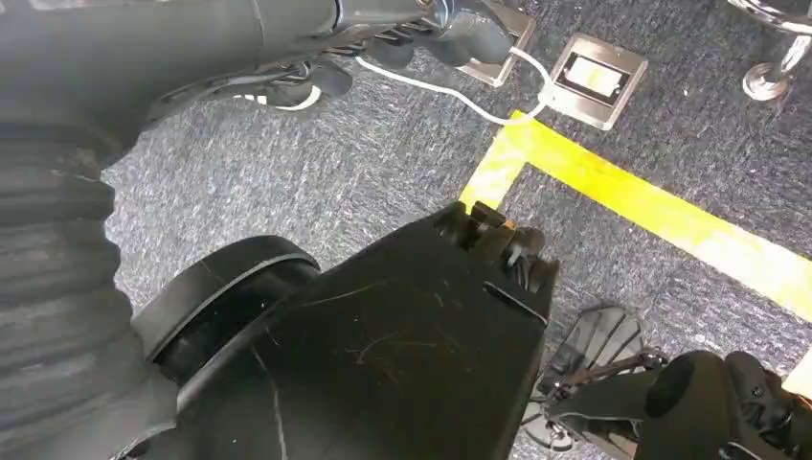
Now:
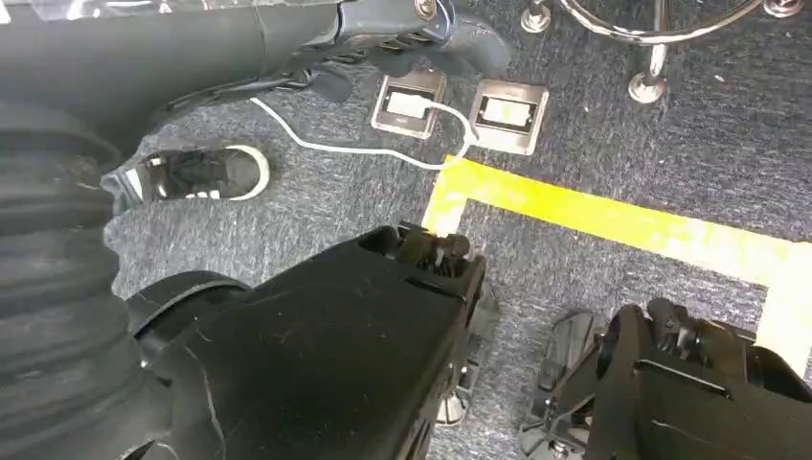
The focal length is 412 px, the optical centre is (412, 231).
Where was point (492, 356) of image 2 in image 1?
hidden
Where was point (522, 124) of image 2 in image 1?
[607, 93]
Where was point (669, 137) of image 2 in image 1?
[772, 145]
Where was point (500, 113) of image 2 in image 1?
[586, 76]
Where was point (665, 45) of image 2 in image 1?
[810, 37]
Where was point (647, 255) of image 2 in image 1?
[702, 266]
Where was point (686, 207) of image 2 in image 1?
[762, 226]
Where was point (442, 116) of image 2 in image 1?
[521, 65]
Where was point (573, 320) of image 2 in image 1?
[603, 312]
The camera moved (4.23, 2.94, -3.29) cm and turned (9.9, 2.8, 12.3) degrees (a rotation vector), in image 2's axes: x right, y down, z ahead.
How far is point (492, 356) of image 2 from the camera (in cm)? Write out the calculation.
Same point in image 1: hidden, so can't triangulate
Estimated depth ≈ 73.0 cm
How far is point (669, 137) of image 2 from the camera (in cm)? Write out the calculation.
Same point in image 1: (772, 145)
Lens distortion: small
Without the rotation = (772, 145) rotated by (-9.9, -2.8, -12.3) degrees = (710, 152)
Shift in x = 710 − 669 = 41 px
Pixels from centre = 710 − 412 = 298 px
Depth = (focal length × move right − pixels from centre × move ahead) ÷ shift = (412 × 4.23 − 298 × (-3.29)) ÷ 41 = (1742.76 − (-980.42)) ÷ 41 = 2723.18 ÷ 41 = 66.4 cm
